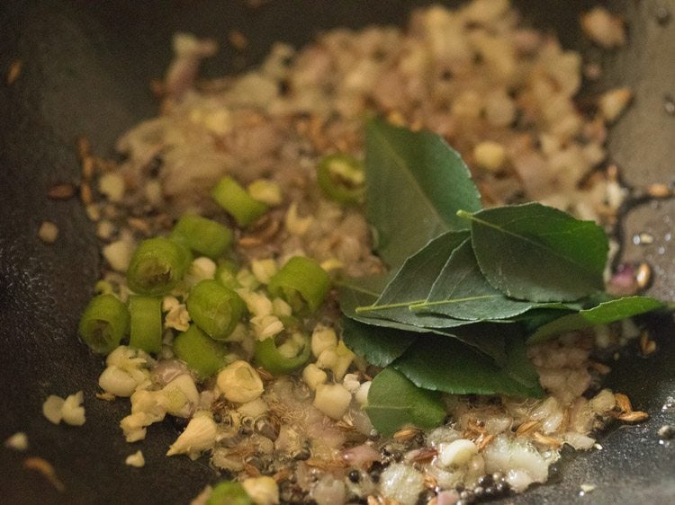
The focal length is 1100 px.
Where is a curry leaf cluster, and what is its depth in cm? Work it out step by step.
Position in the image: (463, 281)
Edge pixels: (366, 128), (539, 394)
Apparent size = sqrt((539 - 366)^2 + (394 - 128)^2) = 317 px
True size: about 5.1 cm
Depth = focal length * true size / apparent size = 1100 * 5.1 / 317 = 17.7 cm
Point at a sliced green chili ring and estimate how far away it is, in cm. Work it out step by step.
Position in the image: (157, 266)
Edge pixels: (129, 287), (184, 246)
Apparent size = sqrt((184 - 129)^2 + (287 - 246)^2) = 69 px
True size: about 1.1 cm
Depth = focal length * true size / apparent size = 1100 * 1.1 / 69 = 17.5 cm
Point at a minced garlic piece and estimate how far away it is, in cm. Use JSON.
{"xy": [195, 436], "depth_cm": 16.9}
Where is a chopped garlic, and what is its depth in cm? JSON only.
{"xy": [125, 371], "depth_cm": 17.5}
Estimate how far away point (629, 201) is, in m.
0.205
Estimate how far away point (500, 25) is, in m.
0.223
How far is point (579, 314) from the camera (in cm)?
17.5
